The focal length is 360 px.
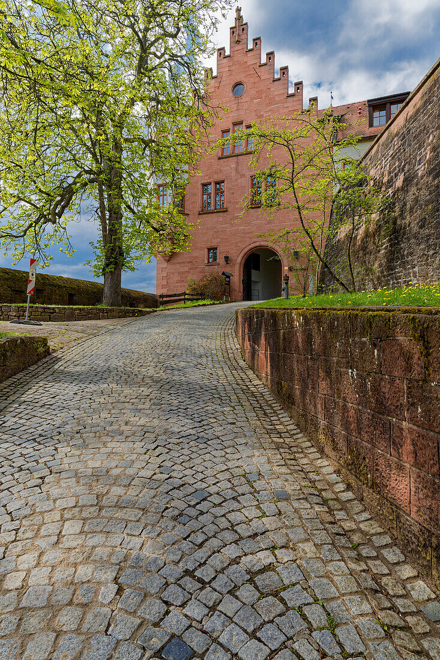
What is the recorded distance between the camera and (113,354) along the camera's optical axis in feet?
25.2

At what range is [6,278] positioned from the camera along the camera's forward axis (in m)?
13.5

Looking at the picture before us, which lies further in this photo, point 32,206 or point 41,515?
point 32,206

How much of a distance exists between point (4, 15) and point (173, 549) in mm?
7656

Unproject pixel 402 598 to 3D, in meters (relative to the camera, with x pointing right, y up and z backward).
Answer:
(1.06, -1.56, -2.10)

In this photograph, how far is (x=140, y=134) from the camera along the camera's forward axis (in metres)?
14.6

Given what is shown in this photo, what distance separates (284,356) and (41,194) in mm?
12394

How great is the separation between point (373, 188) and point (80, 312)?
1061 centimetres

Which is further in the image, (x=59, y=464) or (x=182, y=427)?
(x=182, y=427)

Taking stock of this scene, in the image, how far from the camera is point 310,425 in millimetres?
4023

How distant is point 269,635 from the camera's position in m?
1.86

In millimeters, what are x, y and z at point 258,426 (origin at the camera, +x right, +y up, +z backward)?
(469, -1176, -4422)

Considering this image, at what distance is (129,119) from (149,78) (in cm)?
244

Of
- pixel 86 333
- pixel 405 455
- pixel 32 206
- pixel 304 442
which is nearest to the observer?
pixel 405 455

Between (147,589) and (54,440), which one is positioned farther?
(54,440)

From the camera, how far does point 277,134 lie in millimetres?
9336

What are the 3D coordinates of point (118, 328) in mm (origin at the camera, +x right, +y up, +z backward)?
(-3175, 47, -11336)

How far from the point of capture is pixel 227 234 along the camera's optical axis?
25.4 metres

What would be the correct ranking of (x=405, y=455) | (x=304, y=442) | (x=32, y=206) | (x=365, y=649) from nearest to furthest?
(x=365, y=649) < (x=405, y=455) < (x=304, y=442) < (x=32, y=206)

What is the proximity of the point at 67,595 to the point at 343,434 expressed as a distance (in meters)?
2.38

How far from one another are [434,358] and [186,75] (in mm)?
16636

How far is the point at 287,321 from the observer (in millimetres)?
4852

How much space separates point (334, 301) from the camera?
16.6ft
